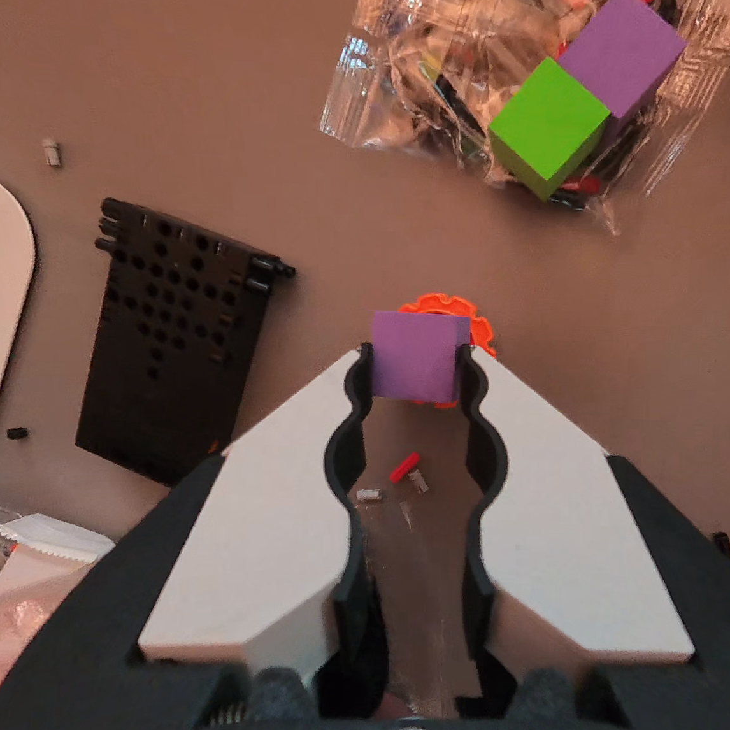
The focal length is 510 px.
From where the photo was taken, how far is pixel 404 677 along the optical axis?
0.224 m

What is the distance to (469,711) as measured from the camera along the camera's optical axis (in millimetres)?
215

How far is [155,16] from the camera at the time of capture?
226 millimetres

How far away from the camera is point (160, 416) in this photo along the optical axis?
21.9 centimetres

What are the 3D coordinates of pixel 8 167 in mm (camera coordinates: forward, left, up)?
(256, 157, 85)

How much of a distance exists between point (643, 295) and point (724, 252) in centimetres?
2.9

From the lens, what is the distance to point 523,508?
79 mm

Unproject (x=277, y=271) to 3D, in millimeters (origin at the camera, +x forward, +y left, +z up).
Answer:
(207, 32, 35)

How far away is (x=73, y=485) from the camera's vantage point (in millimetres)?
269

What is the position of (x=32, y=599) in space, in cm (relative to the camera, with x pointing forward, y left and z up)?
(24.2, 14.9, -10.9)

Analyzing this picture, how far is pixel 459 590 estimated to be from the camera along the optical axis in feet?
0.701

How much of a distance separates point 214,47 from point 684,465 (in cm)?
24.4

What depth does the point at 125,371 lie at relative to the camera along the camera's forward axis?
8.72 inches

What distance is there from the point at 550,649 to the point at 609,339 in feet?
0.493

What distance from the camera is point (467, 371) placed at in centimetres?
12.2

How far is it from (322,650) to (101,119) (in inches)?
9.60
